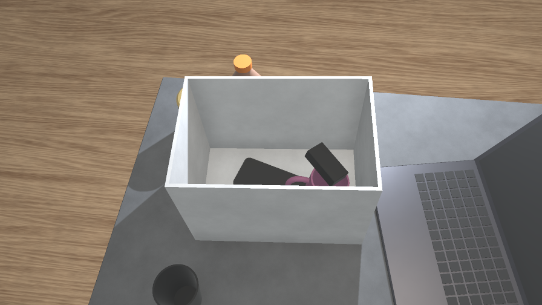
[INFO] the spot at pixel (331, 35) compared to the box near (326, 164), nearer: box near (326, 164)
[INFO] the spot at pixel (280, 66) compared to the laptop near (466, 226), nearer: laptop near (466, 226)
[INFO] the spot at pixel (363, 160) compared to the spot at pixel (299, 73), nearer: spot at pixel (363, 160)
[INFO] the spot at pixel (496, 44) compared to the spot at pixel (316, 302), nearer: spot at pixel (316, 302)
